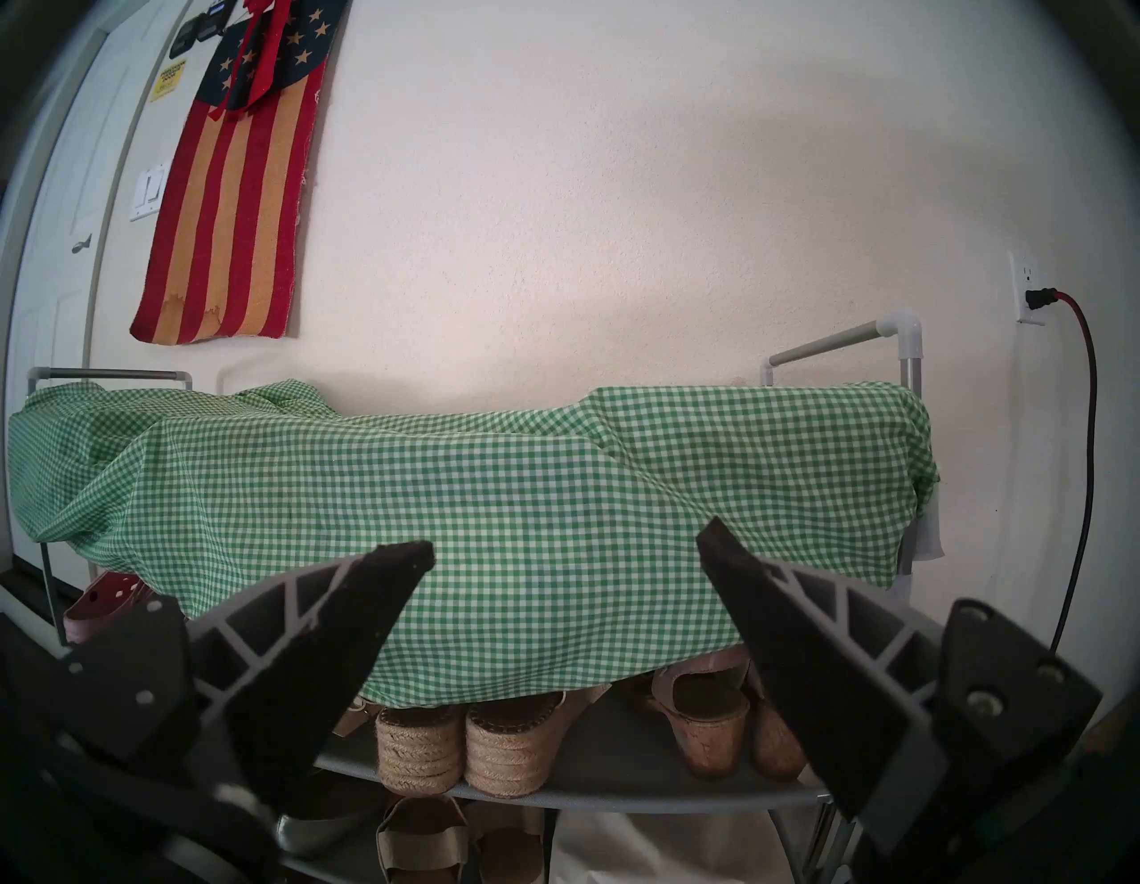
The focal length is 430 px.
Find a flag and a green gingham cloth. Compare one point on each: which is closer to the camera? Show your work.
Flag: at (219, 274), depth ≈ 63.8 cm
Green gingham cloth: at (563, 517), depth ≈ 22.9 cm
Depths: 22.9 < 63.8
Closer: green gingham cloth
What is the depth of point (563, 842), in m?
0.347
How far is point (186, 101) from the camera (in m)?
0.655
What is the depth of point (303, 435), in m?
0.254
